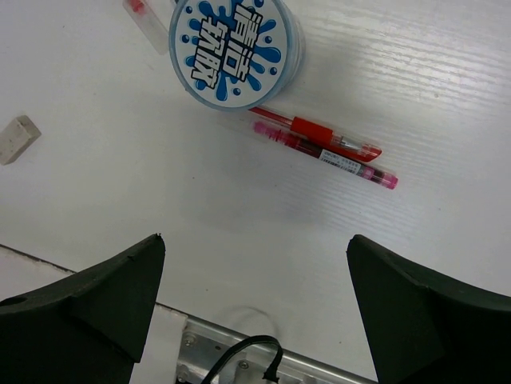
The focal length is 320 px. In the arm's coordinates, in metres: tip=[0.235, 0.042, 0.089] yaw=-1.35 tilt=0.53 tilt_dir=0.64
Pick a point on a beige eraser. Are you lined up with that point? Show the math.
Beige eraser: pixel (20, 134)
Spot straight below the gripper: (288, 175)
Gap right in the picture ≈ -0.237 m
Gap up in the picture ≈ 0.027 m
Picture right, in the arm's axes = (cos(yaw), sin(yaw)) = (cos(-1.35), sin(-1.35)) = (0.219, -0.976)
Picture up, in the arm's axes = (-sin(yaw), cos(yaw)) = (0.976, 0.219)
Move = gap right * picture right + gap up * picture up = -0.237 * (0.219, -0.976) + 0.027 * (0.976, 0.219) = (-0.026, 0.237) m
Target = tip + move = (0.235, 0.042) + (-0.026, 0.237) = (0.209, 0.279) m
Length of the move = sqrt((-0.026)^2 + 0.237^2) = 0.238 m
Lined up (within 0.02 m)? 0.238 >= 0.02, so no
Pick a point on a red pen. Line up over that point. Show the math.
Red pen: pixel (364, 152)
Spot straight below the gripper: (288, 175)
Gap right in the picture ≈ 0.054 m
Gap up in the picture ≈ 0.023 m
Picture right, in the arm's axes = (cos(yaw), sin(yaw)) = (cos(-1.35), sin(-1.35)) = (0.219, -0.976)
Picture up, in the arm's axes = (-sin(yaw), cos(yaw)) = (0.976, 0.219)
Move = gap right * picture right + gap up * picture up = 0.054 * (0.219, -0.976) + 0.023 * (0.976, 0.219) = (0.034, -0.048) m
Target = tip + move = (0.235, 0.042) + (0.034, -0.048) = (0.269, -0.006) m
Length of the move = sqrt(0.034^2 + (-0.048)^2) = 0.059 m
Lined up already (within 0.02 m)? 0.059 >= 0.02, so no
